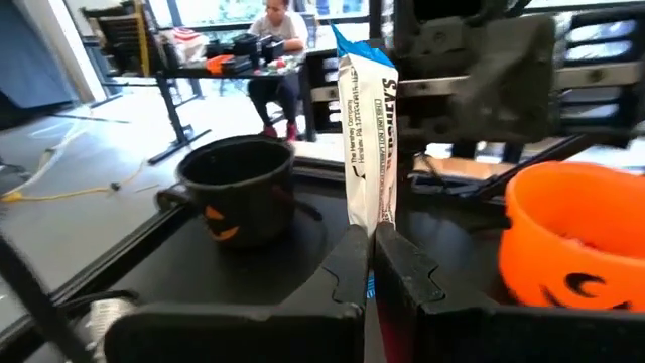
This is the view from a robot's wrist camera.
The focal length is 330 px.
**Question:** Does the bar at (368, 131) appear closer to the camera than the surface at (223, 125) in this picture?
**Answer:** yes

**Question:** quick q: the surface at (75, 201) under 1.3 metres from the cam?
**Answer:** no

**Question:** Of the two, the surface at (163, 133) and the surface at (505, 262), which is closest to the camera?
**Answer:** Comparing the surface at (163, 133) and the surface at (505, 262), the smaller distance from the camera belongs to the surface at (505, 262).

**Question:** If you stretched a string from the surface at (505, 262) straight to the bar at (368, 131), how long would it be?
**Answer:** In the real scene, the surface at (505, 262) and the bar at (368, 131) are separated by 0.37 metres, point to point.

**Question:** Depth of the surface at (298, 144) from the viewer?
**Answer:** The range from the camera to the surface at (298, 144) is 0.83 metres.

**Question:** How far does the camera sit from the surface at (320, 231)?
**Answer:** Along the camera's viewing axis, the surface at (320, 231) is 0.54 metres out.

